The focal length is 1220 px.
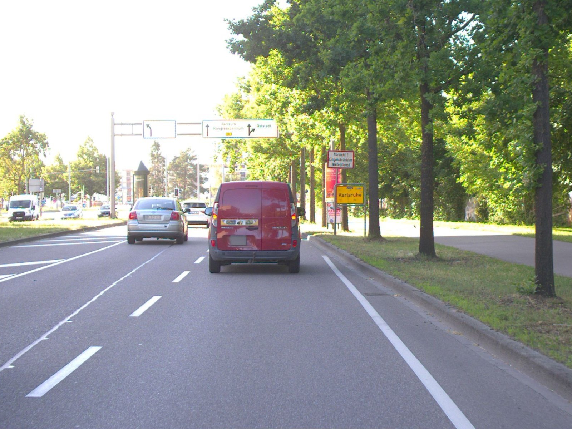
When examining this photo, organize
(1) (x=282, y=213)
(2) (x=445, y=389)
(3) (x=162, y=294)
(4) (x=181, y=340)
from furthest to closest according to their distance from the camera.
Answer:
(1) (x=282, y=213)
(3) (x=162, y=294)
(4) (x=181, y=340)
(2) (x=445, y=389)

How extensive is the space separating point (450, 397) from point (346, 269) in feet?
50.4

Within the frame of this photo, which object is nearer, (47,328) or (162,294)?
(47,328)

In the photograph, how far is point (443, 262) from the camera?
24.0 m

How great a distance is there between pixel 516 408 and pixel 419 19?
50.0 feet

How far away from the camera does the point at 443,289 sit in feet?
55.2

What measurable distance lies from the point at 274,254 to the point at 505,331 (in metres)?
10.4

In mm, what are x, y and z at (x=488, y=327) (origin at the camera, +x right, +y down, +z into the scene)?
(2102, 1167, 12725)

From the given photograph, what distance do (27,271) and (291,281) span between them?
5.54m

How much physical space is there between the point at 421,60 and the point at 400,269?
192 inches

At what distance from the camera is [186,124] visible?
7974cm

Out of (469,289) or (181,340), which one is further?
(469,289)

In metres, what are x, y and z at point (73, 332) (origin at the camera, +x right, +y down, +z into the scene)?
(-2.31, 1.27, 13.30)

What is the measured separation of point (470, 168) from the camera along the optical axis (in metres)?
79.1

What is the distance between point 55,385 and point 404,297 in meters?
8.98

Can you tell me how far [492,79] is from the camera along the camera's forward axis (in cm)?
2332

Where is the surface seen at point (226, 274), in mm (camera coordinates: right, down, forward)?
(-1101, 1103, 22667)

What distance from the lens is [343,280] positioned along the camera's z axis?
21233 millimetres

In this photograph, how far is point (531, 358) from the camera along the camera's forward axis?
10.6 m

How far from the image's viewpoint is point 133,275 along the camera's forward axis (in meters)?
22.3

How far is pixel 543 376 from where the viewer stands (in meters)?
10.1

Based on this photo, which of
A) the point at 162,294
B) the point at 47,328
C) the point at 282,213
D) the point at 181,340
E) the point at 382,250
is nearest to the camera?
the point at 181,340
